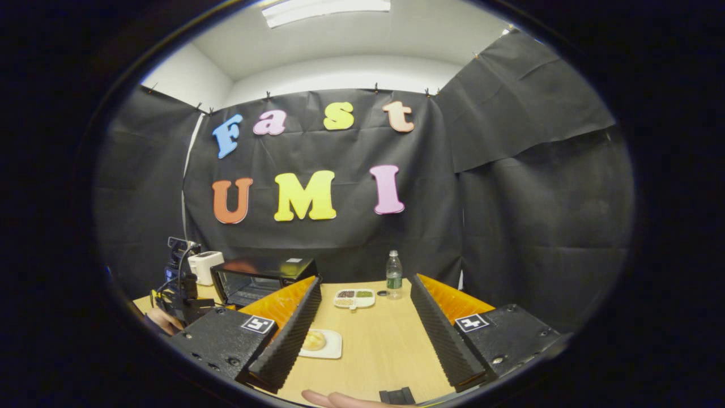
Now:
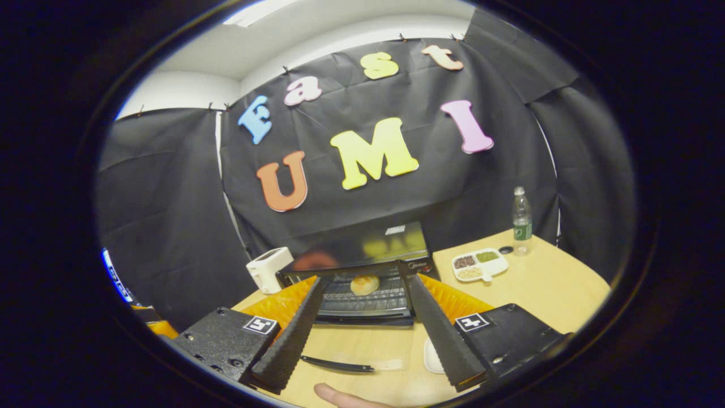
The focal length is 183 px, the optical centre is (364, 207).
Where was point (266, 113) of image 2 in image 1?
[236, 133]
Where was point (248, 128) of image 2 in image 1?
[218, 141]
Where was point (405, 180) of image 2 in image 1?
[322, 224]
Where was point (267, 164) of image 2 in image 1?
[222, 179]
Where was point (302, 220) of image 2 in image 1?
[238, 234]
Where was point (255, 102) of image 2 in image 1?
[232, 119]
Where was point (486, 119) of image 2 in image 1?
[408, 184]
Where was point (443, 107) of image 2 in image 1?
[372, 170]
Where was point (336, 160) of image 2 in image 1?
[274, 194]
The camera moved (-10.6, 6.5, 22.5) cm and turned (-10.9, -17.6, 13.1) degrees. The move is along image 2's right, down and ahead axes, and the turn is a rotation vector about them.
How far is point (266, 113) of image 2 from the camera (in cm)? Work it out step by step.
Match in image 1: (236, 133)
Lens distortion: too large to triangulate
Estimated depth ≈ 87.4 cm
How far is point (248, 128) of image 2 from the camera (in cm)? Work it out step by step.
Match in image 1: (218, 141)
Lens distortion: too large to triangulate
Estimated depth ≈ 89.8 cm
